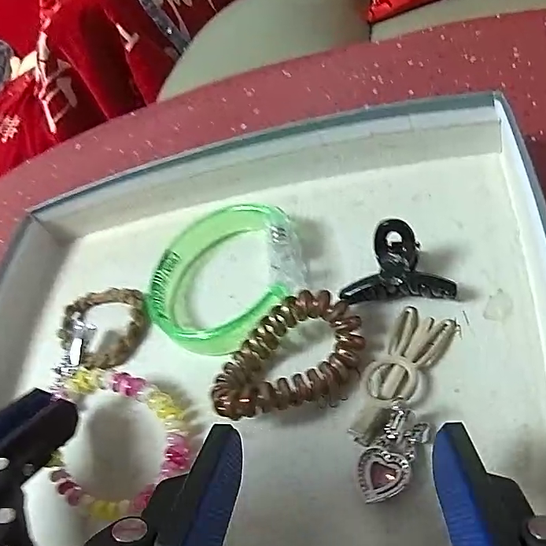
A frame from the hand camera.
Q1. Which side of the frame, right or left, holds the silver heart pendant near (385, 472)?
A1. Right

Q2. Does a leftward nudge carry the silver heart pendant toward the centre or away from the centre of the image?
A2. Toward the centre

